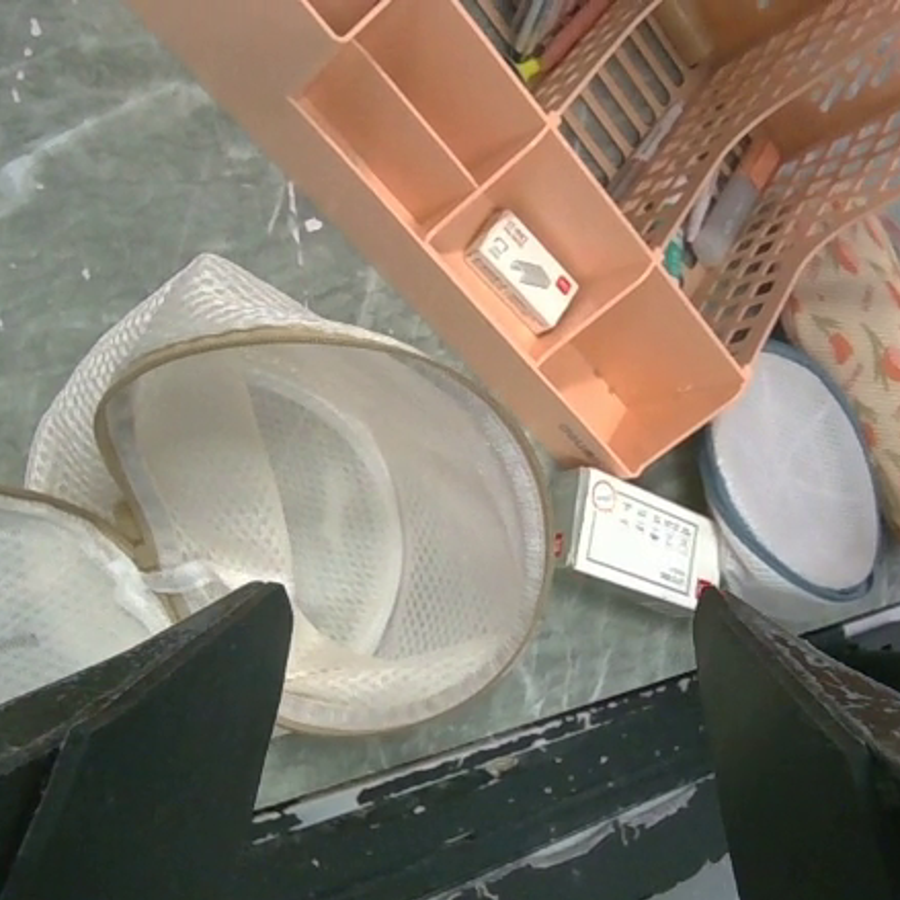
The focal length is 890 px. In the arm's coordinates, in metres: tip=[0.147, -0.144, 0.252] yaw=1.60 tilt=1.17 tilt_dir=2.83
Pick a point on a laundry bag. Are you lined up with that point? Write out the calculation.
Laundry bag: at (316, 513)
Spot straight below the gripper: (109, 618)
Error right in the picture ≈ 0.065 m
Error up in the picture ≈ 0.043 m
Picture right, in the arm's axes = (cos(yaw), sin(yaw)) = (cos(1.60), sin(1.60)) = (-0.029, 1.000)
Picture up, in the arm's axes = (-sin(yaw), cos(yaw)) = (-1.000, -0.029)
Move = error right · picture right + error up · picture up = 0.065 · (-0.029, 1.000) + 0.043 · (-1.000, -0.029) = (-0.045, 0.064) m
Target = tip + move = (0.147, -0.144) + (-0.045, 0.064) = (0.102, -0.080) m
Distance to move = √((-0.045)² + 0.064²) = 0.078 m
Lined up (within 0.02 m)? 0.078 ≥ 0.02, so no
